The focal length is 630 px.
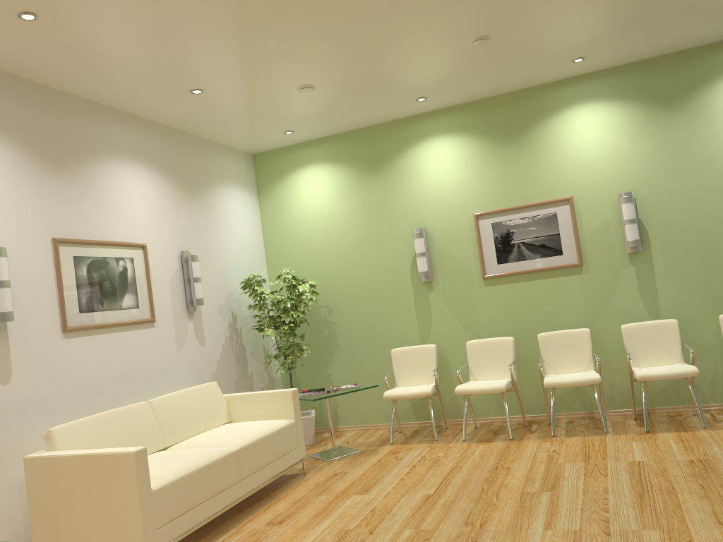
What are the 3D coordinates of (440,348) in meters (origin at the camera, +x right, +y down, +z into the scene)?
(0.85, 0.83, 6.69)

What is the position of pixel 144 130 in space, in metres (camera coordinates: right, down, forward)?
(-1.98, -1.29, 5.72)

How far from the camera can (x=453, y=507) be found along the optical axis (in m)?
4.11

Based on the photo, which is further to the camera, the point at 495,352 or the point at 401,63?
the point at 495,352

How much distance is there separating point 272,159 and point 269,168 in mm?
116

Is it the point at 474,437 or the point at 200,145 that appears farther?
the point at 200,145

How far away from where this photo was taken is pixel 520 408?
606cm

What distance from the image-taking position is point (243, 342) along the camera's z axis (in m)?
6.74

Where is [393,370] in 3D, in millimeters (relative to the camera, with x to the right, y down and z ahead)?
(340, 1050, 6628)

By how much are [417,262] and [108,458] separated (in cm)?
384

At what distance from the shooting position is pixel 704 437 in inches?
194

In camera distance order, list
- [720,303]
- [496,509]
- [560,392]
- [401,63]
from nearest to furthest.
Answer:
1. [496,509]
2. [401,63]
3. [720,303]
4. [560,392]

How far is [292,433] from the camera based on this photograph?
531 cm

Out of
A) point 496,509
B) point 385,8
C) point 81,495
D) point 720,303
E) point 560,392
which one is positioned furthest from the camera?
point 560,392

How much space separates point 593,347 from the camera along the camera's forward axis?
20.2ft

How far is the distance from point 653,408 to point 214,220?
473cm

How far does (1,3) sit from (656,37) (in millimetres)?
5007

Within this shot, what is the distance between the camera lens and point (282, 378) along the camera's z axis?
7374 millimetres

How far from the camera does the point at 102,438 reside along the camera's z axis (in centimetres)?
424

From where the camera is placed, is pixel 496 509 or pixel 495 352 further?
pixel 495 352

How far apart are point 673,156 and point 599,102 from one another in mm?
870

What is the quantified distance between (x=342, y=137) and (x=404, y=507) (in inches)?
168

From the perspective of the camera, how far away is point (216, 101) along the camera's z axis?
219 inches
